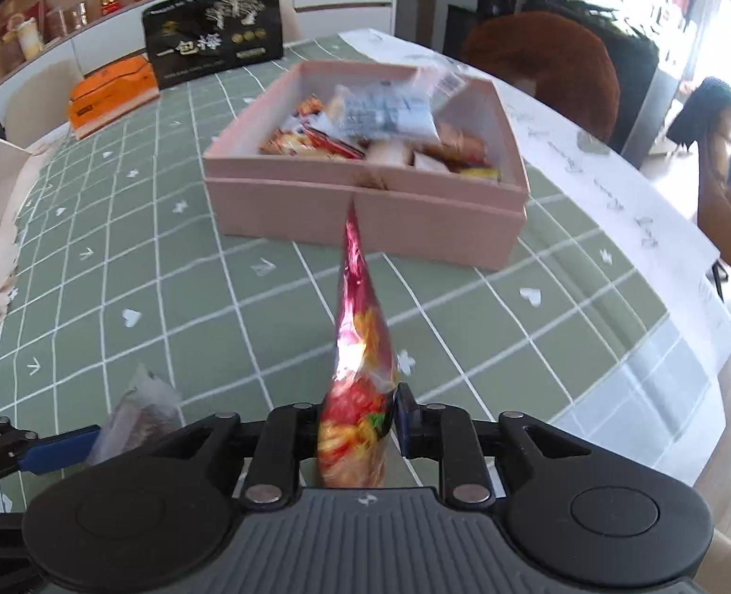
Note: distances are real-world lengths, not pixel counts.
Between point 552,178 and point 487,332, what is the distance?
0.205m

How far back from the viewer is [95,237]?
246mm

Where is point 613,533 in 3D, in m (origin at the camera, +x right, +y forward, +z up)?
(0.041, 0.037, -0.038)

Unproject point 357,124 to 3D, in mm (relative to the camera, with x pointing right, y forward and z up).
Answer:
(-6, 230, 123)

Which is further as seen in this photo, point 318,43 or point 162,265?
point 318,43

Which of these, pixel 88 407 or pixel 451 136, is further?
pixel 451 136

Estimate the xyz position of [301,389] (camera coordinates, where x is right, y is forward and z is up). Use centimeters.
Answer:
(-3.3, 17.8, -4.8)

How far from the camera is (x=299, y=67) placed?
0.967ft

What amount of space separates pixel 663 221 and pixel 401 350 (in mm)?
325

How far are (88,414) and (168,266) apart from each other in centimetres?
11.8

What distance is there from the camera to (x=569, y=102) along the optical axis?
0.691m

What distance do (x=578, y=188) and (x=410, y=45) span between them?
0.458 metres

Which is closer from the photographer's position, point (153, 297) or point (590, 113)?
point (153, 297)

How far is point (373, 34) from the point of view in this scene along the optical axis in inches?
22.20

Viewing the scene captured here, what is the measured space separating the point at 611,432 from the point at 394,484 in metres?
0.133

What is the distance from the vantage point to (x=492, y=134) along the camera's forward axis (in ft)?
0.897

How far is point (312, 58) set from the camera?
0.498 m

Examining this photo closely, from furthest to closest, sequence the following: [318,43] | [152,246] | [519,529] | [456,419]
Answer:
1. [318,43]
2. [152,246]
3. [456,419]
4. [519,529]

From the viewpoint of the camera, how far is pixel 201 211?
25.8 cm

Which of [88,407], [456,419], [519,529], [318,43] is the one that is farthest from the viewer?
[318,43]

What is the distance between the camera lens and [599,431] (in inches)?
6.35

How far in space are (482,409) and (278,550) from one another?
15.3 cm

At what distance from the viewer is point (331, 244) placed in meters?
0.234
